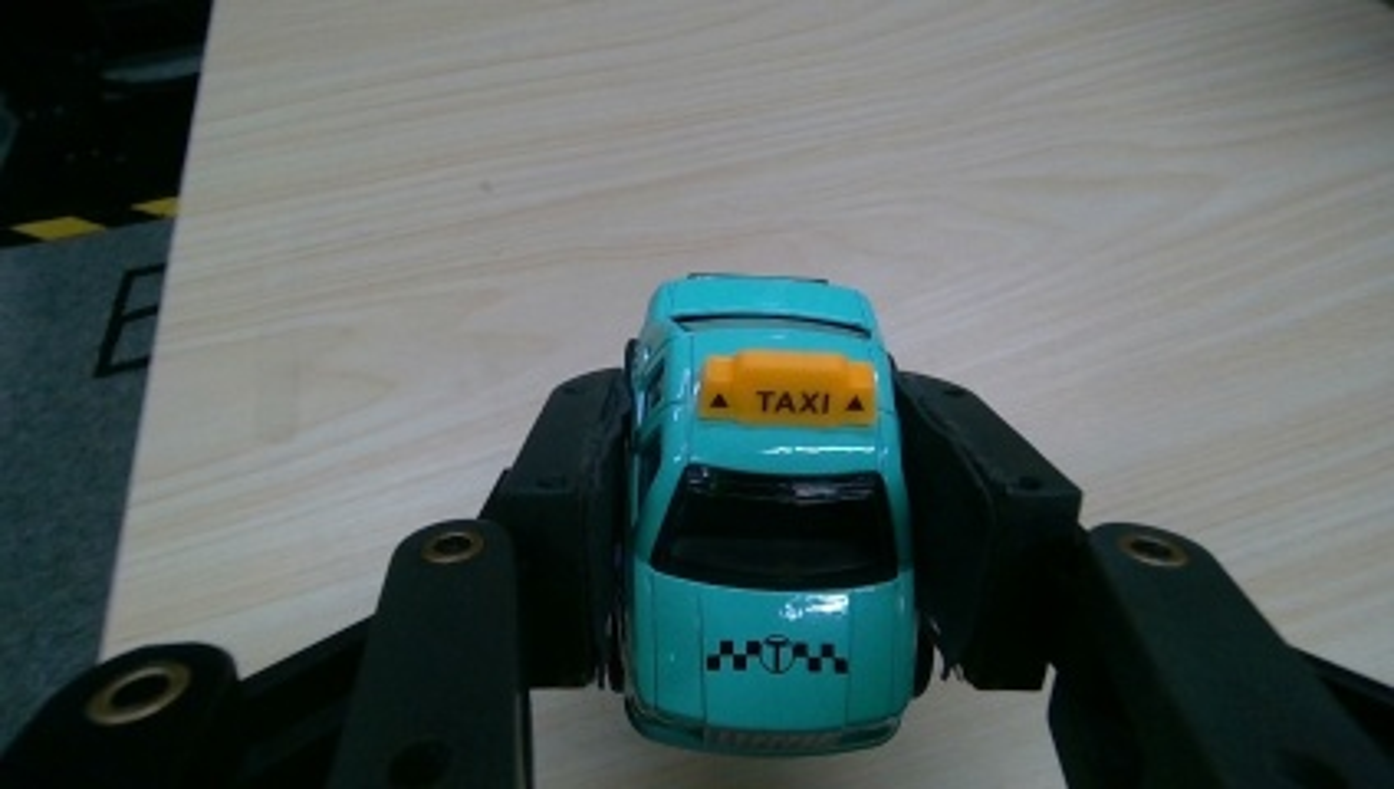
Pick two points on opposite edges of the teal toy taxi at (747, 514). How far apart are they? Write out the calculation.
Physical span ≈ 3.2 cm
Edge pixels: (630, 510), (909, 521)
Span in the image = sqrt((909 - 630)^2 + (521 - 510)^2) = 279 px
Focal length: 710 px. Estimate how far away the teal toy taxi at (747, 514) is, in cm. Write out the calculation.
Distance = focal length * physical span / span in the image = 710 * 3.2 / 279 = 8.1 cm
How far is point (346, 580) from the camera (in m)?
0.15
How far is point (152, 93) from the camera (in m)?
1.30
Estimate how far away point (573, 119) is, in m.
0.23
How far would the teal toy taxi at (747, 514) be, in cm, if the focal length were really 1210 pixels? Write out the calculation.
Distance = focal length * physical span / span in the image = 1210 * 3.2 / 279 = 13.9 cm
